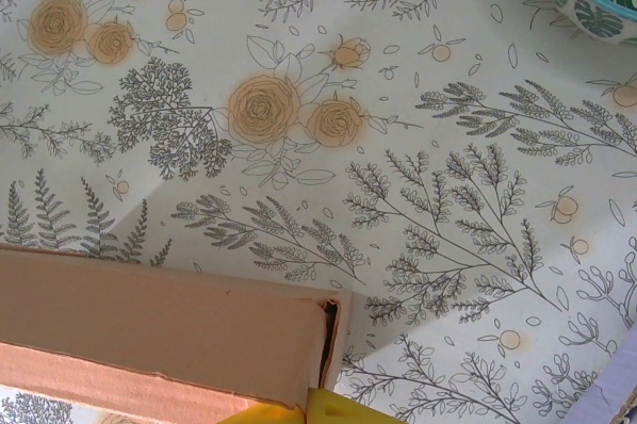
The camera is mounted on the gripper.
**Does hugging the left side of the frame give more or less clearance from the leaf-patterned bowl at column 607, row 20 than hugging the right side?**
more

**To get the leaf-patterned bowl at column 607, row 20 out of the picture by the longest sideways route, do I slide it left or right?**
left

